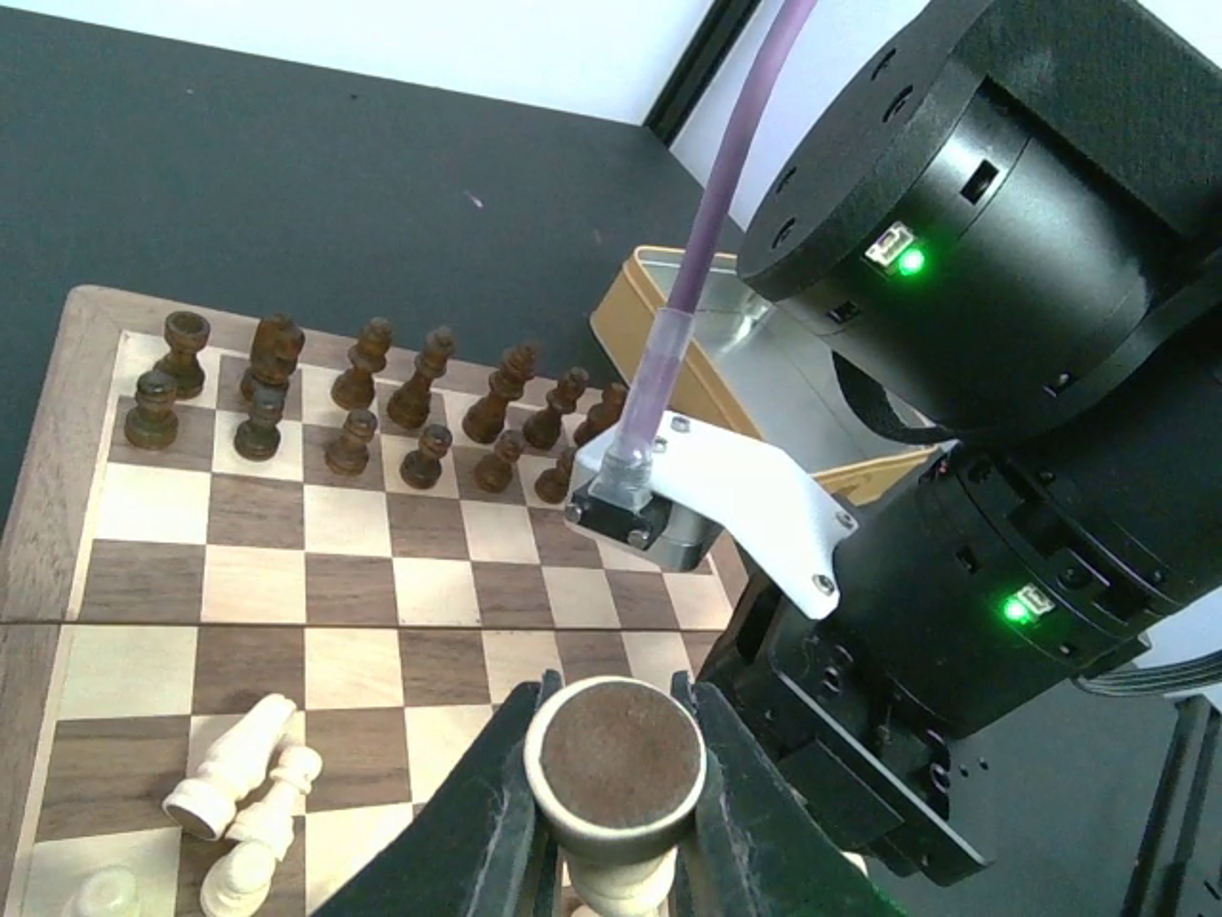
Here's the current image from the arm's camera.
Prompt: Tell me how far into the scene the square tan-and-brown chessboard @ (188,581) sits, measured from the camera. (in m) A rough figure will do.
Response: 0.23

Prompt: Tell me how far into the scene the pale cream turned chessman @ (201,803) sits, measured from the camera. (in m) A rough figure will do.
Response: 0.19

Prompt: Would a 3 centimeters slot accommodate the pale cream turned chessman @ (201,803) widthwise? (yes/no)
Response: Yes.

